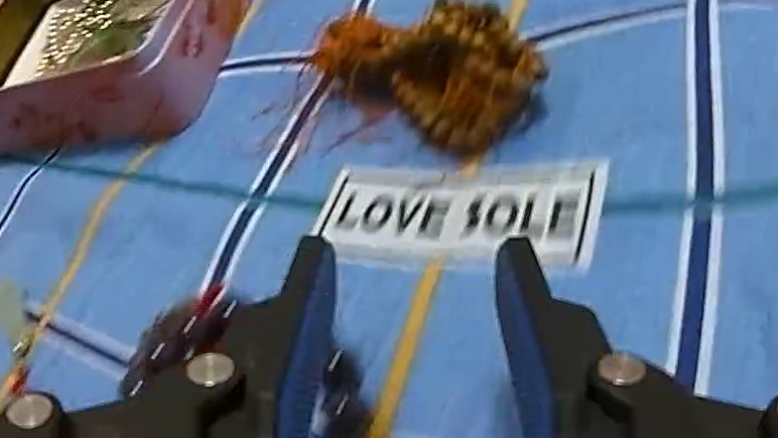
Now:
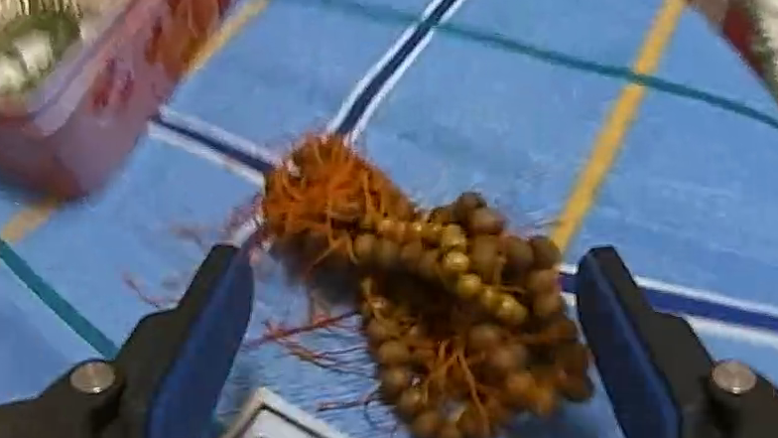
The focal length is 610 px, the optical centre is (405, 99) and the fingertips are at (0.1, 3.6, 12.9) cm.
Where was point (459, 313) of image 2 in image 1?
[452, 58]
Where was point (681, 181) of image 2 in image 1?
out of view
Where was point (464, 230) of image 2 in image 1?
[443, 11]
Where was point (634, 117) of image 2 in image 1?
out of view
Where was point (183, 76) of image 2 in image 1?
[233, 39]
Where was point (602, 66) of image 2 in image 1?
out of view
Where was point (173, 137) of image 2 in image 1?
[238, 70]
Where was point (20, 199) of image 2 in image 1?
[131, 148]
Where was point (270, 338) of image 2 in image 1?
[340, 141]
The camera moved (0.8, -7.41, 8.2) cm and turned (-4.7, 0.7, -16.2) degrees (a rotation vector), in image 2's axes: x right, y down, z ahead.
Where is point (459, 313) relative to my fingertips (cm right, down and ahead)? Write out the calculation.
Same point in image 1: (452, 58)
Lens distortion: small
Corrected for the turn = (452, 58) rotated by (4.7, -0.7, 16.2) degrees = (462, 22)
Shift in y = 22 - 313 = -291 px
Pixels from centre = 22 - 99 = -77 px
Depth = (focal length · move down - pixels from centre · move ahead) / shift = (610 · (-7.41) - (-77) · 8.2) / (-291) = (-4520.1 - (-631.4)) / (-291) = -3888.7 / (-291) = 13.4 cm
Right of the camera ≈ 1.3 cm
Down from the camera ≈ 4.9 cm
Offset = (right, down, depth) - fingertips = (1.3, 4.9, 13.4) - (0.1, 3.6, 12.9) = (1.2, 1.3, 0.5) cm
Between the fingers? maybe
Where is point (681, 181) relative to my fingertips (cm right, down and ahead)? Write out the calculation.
Same point in image 1: out of view, so can't triangulate
Estimated depth ≈ 16.0 cm
Right of the camera ≈ 7.9 cm
Down from the camera ≈ 2.3 cm
Offset = (right, down, depth) - fingertips = (7.9, 2.3, 16.0) - (0.1, 3.6, 12.9) = (7.8, -1.3, 3.1) cm
Between the fingers? no
